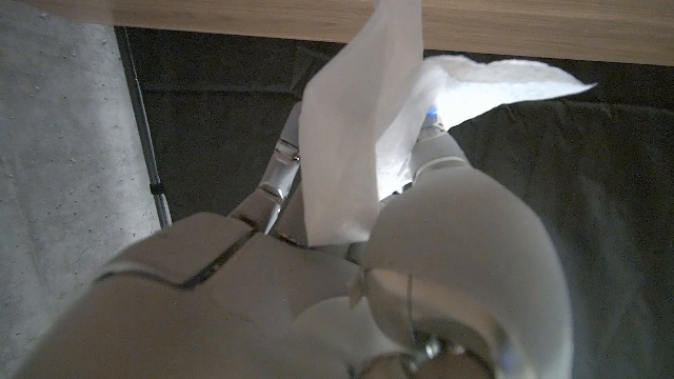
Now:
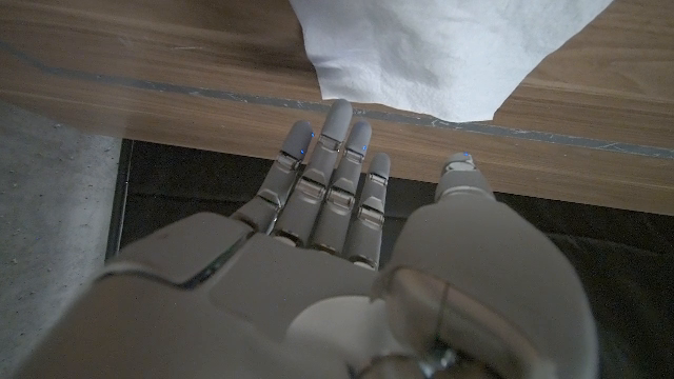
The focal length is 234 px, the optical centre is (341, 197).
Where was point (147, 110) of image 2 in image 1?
out of view
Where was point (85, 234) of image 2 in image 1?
[119, 134]
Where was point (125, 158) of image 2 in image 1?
[125, 51]
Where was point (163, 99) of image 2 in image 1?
out of view
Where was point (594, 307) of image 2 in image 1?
[606, 176]
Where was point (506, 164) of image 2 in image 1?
[549, 14]
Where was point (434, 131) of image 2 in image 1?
out of view
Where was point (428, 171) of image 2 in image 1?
[453, 34]
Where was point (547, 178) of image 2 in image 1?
[597, 29]
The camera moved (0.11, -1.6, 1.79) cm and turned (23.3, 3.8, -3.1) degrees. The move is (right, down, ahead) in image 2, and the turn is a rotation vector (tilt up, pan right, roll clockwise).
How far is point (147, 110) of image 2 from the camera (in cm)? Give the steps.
Match in image 1: out of view, so can't triangulate
Depth ≈ 29.9 cm
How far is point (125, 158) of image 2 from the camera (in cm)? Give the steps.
Match in image 1: (125, 51)
Lens distortion: small, but non-square pixels can throw off triangulation
Depth ≈ 49.3 cm
